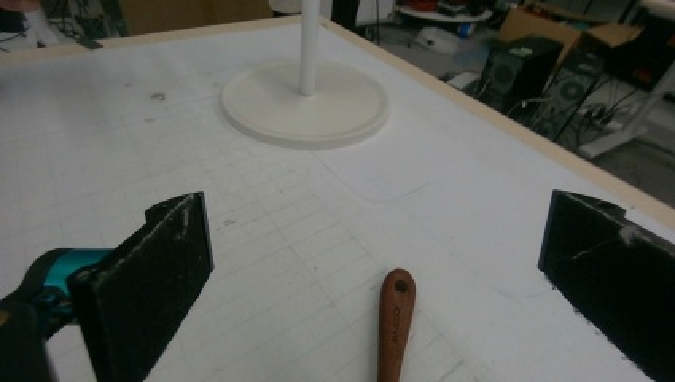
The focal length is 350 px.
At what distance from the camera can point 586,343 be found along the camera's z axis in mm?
232

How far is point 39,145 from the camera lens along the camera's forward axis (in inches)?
13.24

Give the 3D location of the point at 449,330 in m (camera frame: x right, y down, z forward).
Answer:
(0.075, 0.094, 0.231)

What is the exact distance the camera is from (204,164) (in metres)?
0.33

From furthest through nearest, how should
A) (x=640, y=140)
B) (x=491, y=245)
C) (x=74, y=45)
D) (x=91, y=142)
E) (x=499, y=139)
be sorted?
(x=640, y=140) → (x=74, y=45) → (x=499, y=139) → (x=91, y=142) → (x=491, y=245)

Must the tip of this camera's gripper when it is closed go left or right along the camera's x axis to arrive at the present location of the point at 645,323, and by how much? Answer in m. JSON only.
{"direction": "right", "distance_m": 0.046}

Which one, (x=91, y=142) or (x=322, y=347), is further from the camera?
(x=91, y=142)

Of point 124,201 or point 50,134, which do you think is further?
point 50,134

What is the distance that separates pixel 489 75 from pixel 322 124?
1.45m

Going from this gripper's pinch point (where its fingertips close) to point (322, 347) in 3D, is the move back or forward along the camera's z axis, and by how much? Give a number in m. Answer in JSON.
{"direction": "forward", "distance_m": 0.104}

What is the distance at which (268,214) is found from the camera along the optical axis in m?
0.29

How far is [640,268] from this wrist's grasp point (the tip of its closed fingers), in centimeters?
6.9

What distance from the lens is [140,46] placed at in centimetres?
52.9

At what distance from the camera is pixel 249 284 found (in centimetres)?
24.5

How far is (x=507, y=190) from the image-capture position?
34.3cm

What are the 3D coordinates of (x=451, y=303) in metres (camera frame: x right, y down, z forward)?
(0.081, 0.081, 0.246)

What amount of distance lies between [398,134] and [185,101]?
0.26 meters

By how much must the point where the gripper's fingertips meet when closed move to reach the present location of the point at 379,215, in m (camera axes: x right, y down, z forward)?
(0.028, 0.016, 0.191)

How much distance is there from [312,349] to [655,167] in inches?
76.62

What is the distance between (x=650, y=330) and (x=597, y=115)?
213.9 centimetres

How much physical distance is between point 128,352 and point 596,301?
0.09 metres

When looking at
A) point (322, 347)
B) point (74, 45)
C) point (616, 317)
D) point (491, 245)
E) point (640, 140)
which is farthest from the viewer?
point (640, 140)

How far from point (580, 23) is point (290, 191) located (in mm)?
2717

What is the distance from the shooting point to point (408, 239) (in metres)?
0.29

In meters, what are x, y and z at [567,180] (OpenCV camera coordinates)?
(0.243, -0.010, 0.363)

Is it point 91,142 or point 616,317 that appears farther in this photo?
point 91,142

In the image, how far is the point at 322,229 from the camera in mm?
287
